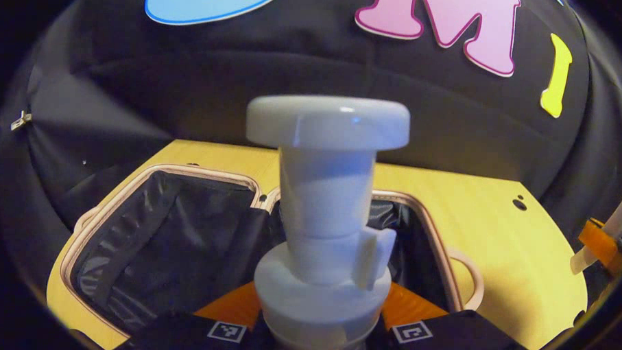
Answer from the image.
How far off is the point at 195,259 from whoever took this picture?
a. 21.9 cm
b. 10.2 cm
a
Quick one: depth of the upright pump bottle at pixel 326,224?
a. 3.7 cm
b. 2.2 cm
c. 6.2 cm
c
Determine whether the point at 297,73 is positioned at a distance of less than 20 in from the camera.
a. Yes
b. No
a
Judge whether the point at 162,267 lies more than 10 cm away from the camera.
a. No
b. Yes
b
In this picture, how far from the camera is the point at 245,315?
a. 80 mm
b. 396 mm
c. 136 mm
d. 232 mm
a
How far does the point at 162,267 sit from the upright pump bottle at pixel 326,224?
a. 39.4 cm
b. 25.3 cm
b
